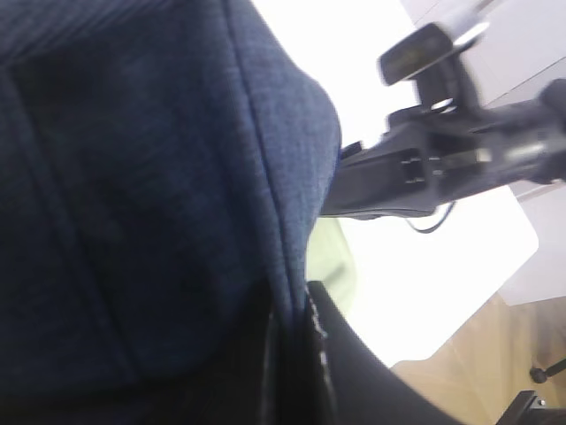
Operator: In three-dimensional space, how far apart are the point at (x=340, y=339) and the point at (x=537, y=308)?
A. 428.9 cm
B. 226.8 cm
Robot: B. 226.8 cm
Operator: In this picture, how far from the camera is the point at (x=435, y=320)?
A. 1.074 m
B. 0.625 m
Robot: B. 0.625 m
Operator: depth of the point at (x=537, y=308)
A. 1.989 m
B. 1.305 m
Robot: A. 1.989 m
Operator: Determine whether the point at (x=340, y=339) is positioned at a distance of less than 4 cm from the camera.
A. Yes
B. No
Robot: B. No
